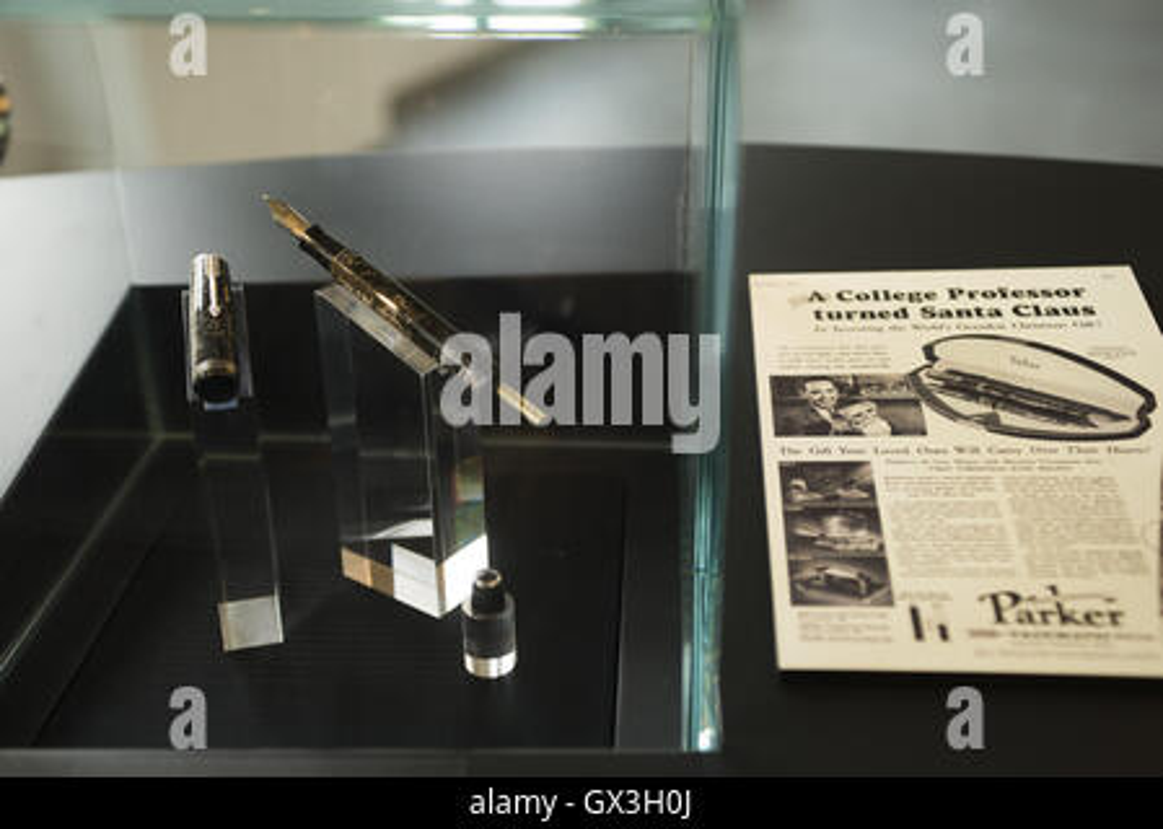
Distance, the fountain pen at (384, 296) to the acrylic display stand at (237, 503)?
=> Best guess: 3.4 inches.
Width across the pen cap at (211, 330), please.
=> Maybe 0.6 inches.
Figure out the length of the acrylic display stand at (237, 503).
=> Estimated 4.9 inches.
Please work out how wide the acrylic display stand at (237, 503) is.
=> roughly 0.8 inches
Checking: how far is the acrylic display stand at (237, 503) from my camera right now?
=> Around 30.7 inches.
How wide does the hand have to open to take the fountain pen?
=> Just about 0.5 inches.
